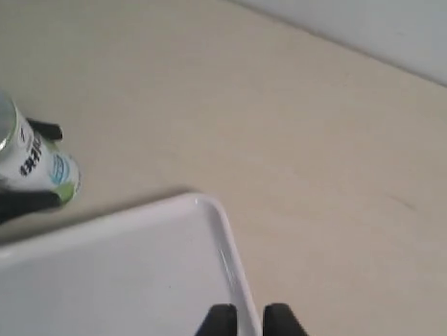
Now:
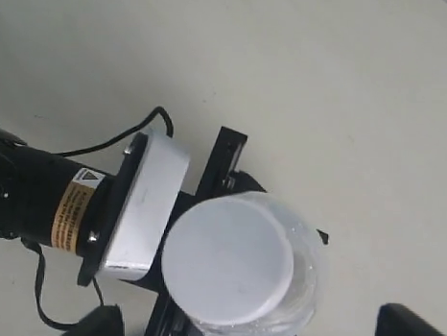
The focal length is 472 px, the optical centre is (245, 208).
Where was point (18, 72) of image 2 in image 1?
out of view
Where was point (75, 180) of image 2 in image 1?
out of view
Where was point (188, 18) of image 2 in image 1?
out of view
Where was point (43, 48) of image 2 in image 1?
out of view
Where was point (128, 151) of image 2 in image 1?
out of view
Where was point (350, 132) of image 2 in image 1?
[85, 56]
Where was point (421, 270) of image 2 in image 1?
[159, 131]
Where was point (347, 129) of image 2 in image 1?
[83, 54]
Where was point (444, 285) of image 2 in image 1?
[177, 135]
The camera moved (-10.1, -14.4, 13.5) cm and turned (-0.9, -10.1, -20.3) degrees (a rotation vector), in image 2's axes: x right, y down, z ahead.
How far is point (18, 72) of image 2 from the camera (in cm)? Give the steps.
Same point in image 1: out of view, so can't triangulate
Estimated depth ~ 45.1 cm
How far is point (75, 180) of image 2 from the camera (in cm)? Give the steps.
Same point in image 1: out of view, so can't triangulate
Estimated depth ~ 28.6 cm
